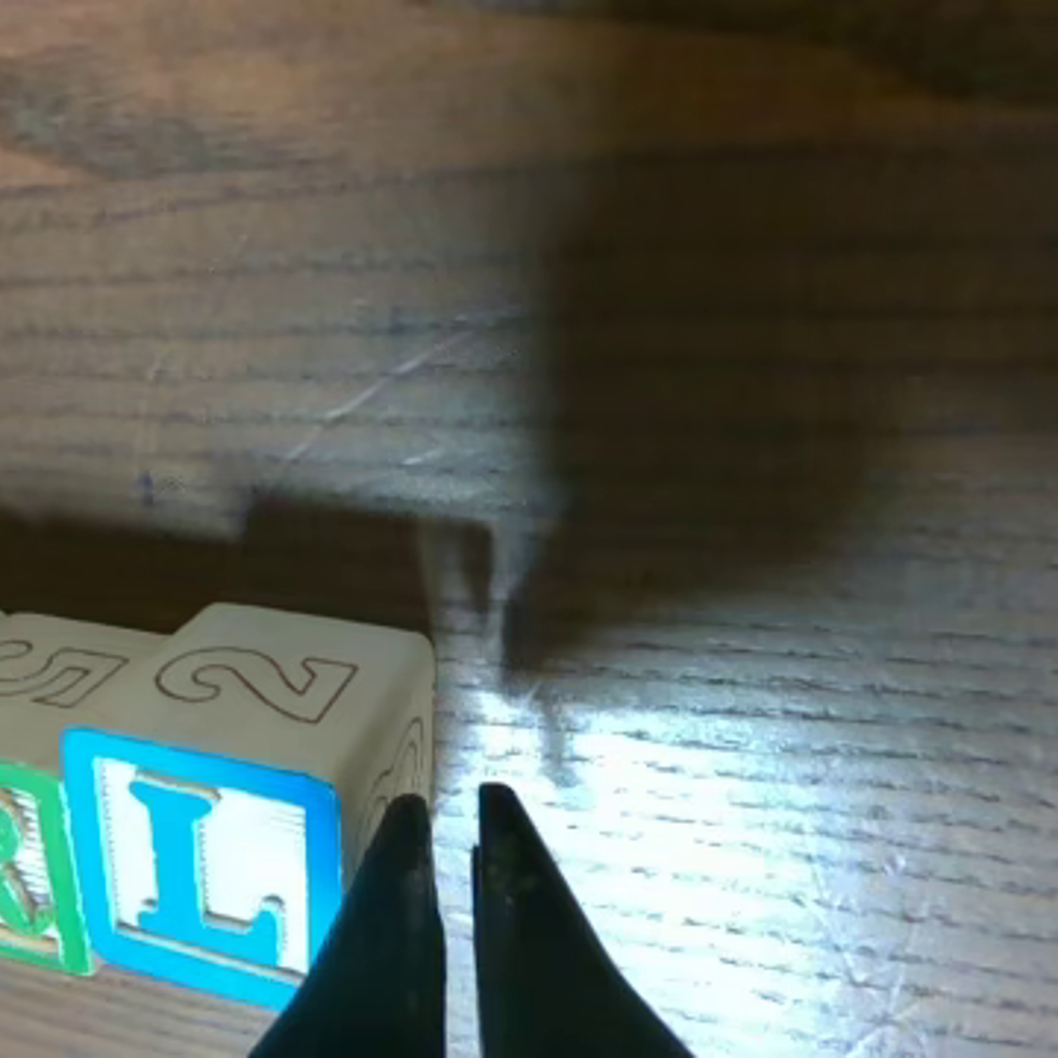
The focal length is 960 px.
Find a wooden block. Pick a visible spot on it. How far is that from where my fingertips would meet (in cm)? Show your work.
Where the fingertips would meet: at (423, 875), depth ≈ 9.5 cm
Wooden block: at (236, 777), depth ≈ 8.9 cm
Forward = object depth - fingertip depth = 8.9 - 9.5 = -0.6 cm
Right of the fingertips ≈ -1.7 cm
Down from the fingertips ≈ -1.1 cm
Distance = √(forward² + right² + down²) = √((-0.6)² + (-1.7)² + (-1.1)²) = 2.1 cm
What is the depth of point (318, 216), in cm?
9.9
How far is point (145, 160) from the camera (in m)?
0.10
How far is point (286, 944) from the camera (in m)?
0.09
